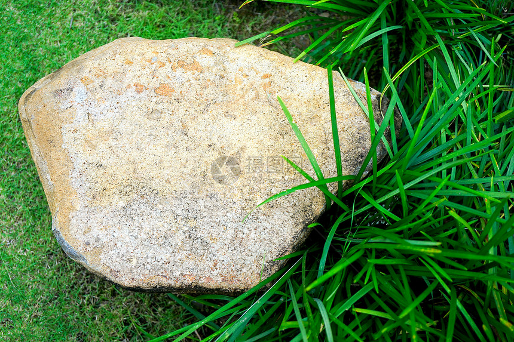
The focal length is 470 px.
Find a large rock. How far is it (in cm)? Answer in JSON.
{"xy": [186, 160], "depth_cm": 92.6}
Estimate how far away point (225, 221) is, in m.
0.906
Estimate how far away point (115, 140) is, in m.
0.940
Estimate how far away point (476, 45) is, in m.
1.060
